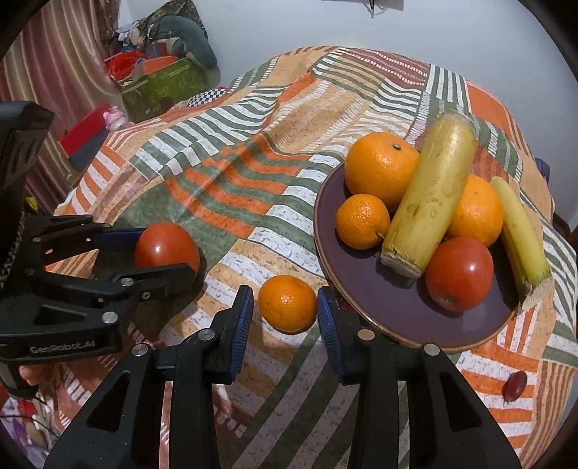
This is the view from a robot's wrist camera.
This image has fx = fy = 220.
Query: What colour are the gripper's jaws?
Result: The gripper's jaws are black.
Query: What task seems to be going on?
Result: The gripper seems to be moving fruit and vegetable items to or from a plate.
Query: Between the dark purple plate at column 397, row 317 and pixel column 365, row 105, what's closest to the camera?
Result: the dark purple plate at column 397, row 317
Query: camera to the long yellow-green stalk at column 429, row 194 distance pls
Roughly is fine.
Result: Approximately 103 millimeters.
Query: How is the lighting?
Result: The scene is evenly and brightly lit, with soft shadows.
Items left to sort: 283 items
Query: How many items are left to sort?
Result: 283 items
